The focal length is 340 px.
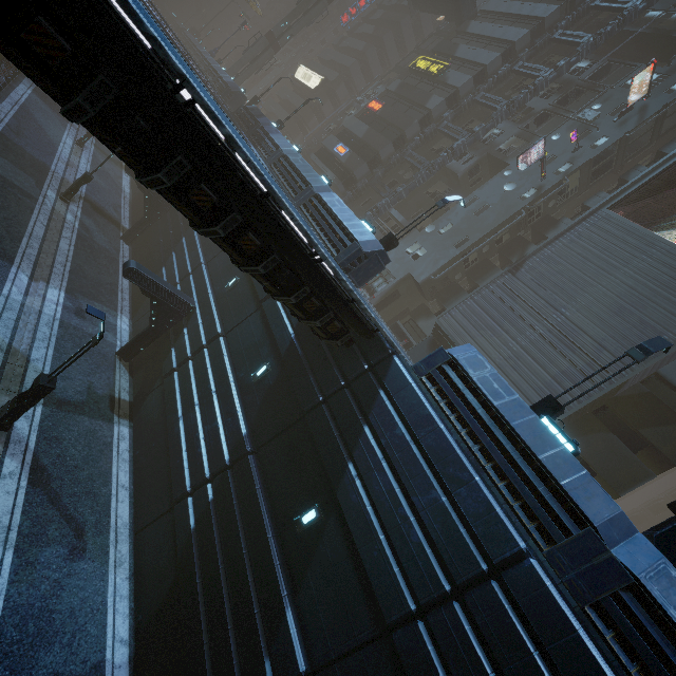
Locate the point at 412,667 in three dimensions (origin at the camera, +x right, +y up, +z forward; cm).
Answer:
(158, -696, 715)

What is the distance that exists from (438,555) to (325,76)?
60.5m

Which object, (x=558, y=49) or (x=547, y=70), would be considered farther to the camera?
(x=558, y=49)

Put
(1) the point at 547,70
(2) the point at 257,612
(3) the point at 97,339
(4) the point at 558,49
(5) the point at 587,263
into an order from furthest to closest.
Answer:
1. (4) the point at 558,49
2. (1) the point at 547,70
3. (5) the point at 587,263
4. (3) the point at 97,339
5. (2) the point at 257,612

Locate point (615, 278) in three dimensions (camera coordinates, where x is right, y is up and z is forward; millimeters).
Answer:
(15676, 3374, 19109)

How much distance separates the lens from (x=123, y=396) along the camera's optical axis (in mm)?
16359

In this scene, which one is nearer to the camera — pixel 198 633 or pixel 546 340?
pixel 198 633

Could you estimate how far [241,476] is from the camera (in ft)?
37.3

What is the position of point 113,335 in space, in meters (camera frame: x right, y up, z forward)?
(-12.20, 0.14, 18.38)

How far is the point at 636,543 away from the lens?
23.7 feet

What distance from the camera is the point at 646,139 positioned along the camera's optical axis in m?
26.2

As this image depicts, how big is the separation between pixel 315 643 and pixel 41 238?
22560mm

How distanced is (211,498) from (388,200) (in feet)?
89.2

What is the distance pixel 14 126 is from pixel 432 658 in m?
35.1

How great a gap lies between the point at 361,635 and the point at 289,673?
6.63 feet

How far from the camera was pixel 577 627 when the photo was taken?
20.7 ft

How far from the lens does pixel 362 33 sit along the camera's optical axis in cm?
5206

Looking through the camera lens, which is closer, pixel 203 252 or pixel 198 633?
pixel 198 633

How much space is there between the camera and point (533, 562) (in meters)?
7.02

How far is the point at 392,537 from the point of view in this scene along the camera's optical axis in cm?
843

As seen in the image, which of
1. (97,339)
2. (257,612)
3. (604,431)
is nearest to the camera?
(257,612)

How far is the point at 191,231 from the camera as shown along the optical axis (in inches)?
850

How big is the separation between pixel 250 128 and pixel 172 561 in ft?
90.8
